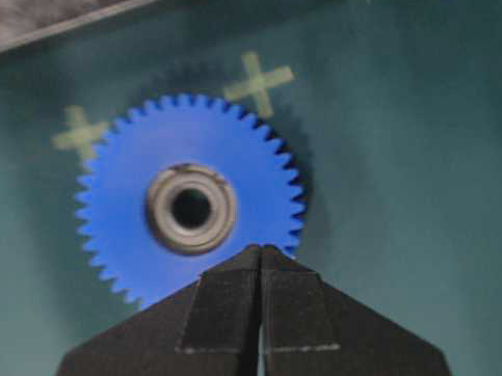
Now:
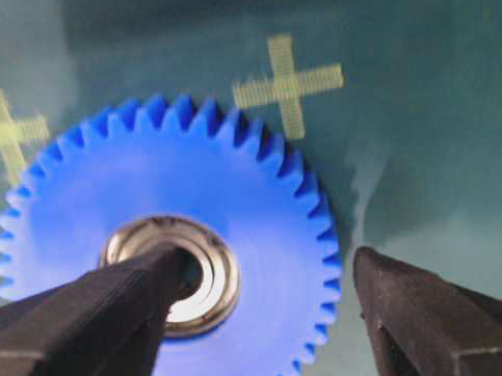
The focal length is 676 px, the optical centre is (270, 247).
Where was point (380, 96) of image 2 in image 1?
[317, 83]
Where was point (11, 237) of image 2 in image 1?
[85, 193]
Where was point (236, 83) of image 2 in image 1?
[224, 85]
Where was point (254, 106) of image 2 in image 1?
[237, 97]
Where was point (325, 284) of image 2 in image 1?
[293, 200]
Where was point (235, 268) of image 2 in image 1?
[233, 197]
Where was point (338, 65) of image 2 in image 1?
[288, 67]
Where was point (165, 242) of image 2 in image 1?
[185, 187]
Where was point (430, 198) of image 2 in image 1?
[362, 149]
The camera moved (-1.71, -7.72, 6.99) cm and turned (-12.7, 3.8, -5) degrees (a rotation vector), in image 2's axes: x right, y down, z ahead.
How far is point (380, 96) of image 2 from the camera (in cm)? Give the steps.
In image 1: (317, 83)
Lens distortion: small
With the camera's turn undone = (317, 83) rotated by (12.7, -3.8, 5) degrees = (296, -83)
Shift in y = -83 - 96 = -179 px
Pixels from centre = -83 - 247 = -330 px
Depth = (focal length × move down - pixels from centre × move ahead) / shift = (676 × (-7.72) - (-330) × 6.99) / (-179) = (-5218.72 - (-2306.7)) / (-179) = -2912.02 / (-179) = 16.3 cm
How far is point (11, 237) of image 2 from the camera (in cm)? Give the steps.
In image 1: (85, 193)
Lens distortion: small
With the camera's turn undone = (85, 193) rotated by (12.7, -3.8, 5) degrees = (38, 15)
Shift in y = 15 - 237 = -222 px
Pixels from centre = 15 - 247 = -232 px
Depth = (focal length × move down - pixels from centre × move ahead) / shift = (676 × (-7.72) - (-232) × 6.99) / (-222) = (-5218.72 - (-1621.68)) / (-222) = -3597.04 / (-222) = 16.2 cm
